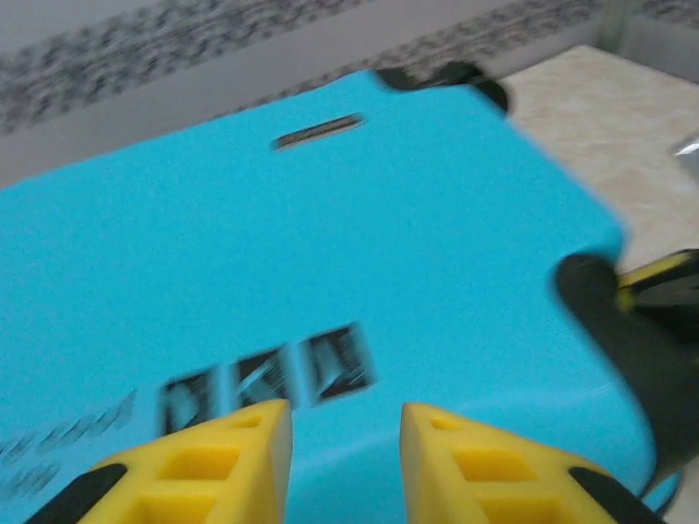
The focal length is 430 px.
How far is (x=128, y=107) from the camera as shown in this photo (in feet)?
1.603

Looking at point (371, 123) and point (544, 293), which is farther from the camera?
point (371, 123)

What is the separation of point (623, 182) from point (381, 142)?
378 millimetres

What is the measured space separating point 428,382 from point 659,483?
0.272 feet

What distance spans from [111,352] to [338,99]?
20.3 centimetres

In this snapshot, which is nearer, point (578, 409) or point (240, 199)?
point (578, 409)

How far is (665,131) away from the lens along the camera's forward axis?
1.709 ft

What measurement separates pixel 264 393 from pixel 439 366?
0.061m

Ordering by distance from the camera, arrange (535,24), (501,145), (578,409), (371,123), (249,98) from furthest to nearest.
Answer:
(535,24) > (249,98) > (371,123) > (501,145) > (578,409)

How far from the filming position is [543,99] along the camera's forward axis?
615 mm

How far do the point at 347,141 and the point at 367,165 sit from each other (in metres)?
0.029

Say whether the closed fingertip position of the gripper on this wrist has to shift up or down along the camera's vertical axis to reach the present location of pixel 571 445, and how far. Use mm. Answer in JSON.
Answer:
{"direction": "down", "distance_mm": 21}

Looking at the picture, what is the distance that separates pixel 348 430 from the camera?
5.34 inches

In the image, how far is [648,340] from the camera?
0.140m

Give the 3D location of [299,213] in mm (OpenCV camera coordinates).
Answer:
(-21, -26, 212)

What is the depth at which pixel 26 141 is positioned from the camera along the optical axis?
0.467m

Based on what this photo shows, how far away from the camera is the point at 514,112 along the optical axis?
23.86 inches

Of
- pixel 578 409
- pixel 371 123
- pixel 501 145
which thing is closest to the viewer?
pixel 578 409

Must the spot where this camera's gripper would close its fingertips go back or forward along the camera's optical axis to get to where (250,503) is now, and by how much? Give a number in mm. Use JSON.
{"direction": "back", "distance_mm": 36}

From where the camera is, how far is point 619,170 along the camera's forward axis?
1.609ft

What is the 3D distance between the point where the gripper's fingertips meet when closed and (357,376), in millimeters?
54

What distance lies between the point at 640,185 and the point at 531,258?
0.405 meters

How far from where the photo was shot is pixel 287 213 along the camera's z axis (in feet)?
0.701

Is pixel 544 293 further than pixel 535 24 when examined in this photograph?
No

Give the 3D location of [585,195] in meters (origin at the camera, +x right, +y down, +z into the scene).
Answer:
(0.106, -0.030, 0.185)

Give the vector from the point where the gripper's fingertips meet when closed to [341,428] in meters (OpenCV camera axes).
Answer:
(-0.001, 0.018, 0.043)

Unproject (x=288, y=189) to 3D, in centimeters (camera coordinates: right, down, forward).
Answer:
(-2.8, -4.0, 22.7)
